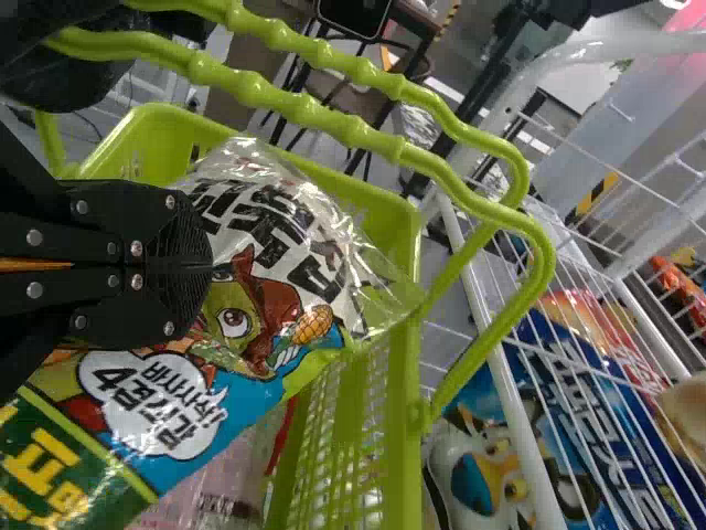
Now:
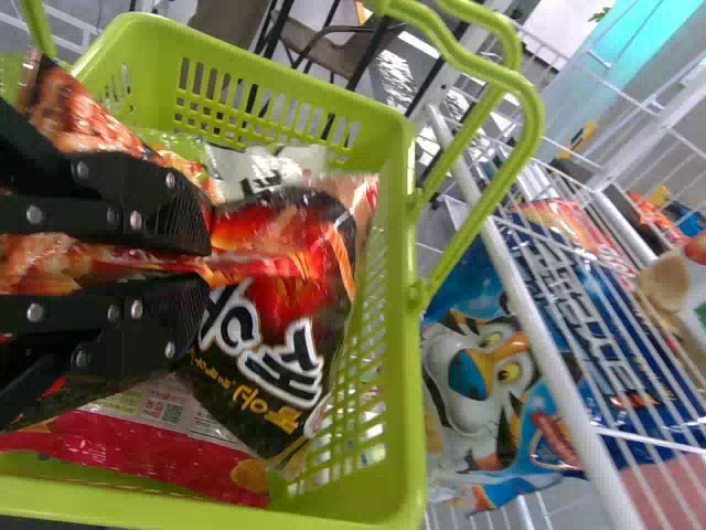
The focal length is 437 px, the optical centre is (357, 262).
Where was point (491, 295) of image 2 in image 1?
hidden
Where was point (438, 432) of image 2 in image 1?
out of view
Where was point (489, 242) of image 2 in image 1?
[494, 368]
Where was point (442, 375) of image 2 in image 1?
[445, 480]
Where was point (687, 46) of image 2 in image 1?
out of view
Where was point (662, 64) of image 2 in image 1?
[685, 122]
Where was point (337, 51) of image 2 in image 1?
[359, 97]
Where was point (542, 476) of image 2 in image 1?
out of view
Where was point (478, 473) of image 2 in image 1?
out of view
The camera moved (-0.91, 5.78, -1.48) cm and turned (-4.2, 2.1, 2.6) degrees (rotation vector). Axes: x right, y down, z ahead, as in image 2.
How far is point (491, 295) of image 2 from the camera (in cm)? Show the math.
In image 1: hidden, so can't triangulate
Depth ≈ 44.2 cm
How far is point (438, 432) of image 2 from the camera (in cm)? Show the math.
In image 1: out of view, so can't triangulate
Depth ≈ 42.8 cm
